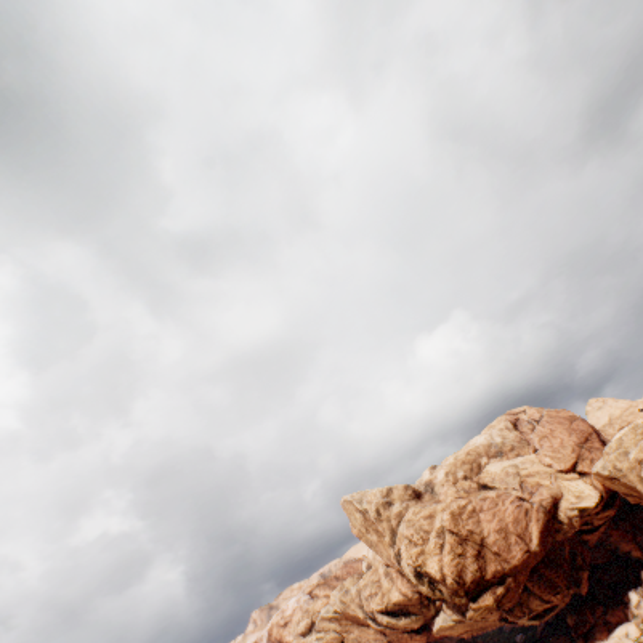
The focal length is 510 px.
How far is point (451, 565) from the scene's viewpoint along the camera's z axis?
226 ft

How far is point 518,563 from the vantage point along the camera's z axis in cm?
6817

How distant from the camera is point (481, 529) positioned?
70307mm

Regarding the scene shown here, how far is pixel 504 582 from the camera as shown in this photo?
6863 cm

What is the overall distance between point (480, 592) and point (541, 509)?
50.4 feet

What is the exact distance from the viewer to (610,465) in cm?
6662

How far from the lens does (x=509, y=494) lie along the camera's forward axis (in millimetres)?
74345

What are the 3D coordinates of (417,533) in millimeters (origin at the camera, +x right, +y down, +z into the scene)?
(15163, 32930, 74311)

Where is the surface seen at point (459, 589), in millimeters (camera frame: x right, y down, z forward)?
(20307, 39189, 68641)

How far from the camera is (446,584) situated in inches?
2718

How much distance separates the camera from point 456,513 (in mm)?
72043

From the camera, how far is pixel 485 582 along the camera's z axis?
68.8m

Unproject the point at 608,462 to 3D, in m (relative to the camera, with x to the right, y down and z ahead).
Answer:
(41.16, 20.37, 67.22)
